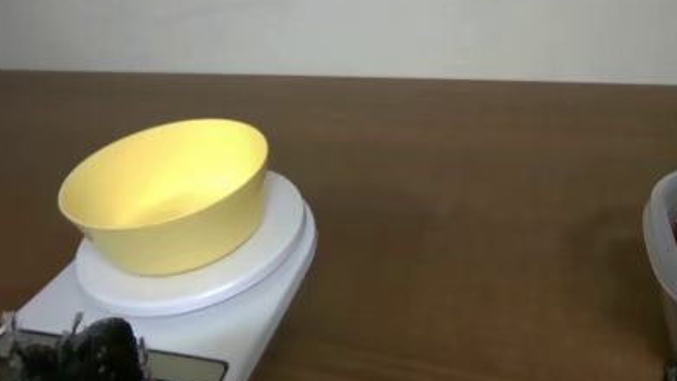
(1) If the camera turned away from the white scale at (205, 312) by mistake, from which edge of the view would the white scale at (205, 312) leave, right or left?
Solution: Left.
(2) Suppose the image is cut down the middle and the two halves trade places. Would the pale yellow bowl at (161, 197) then sit in the left-hand half?
Solution: No.
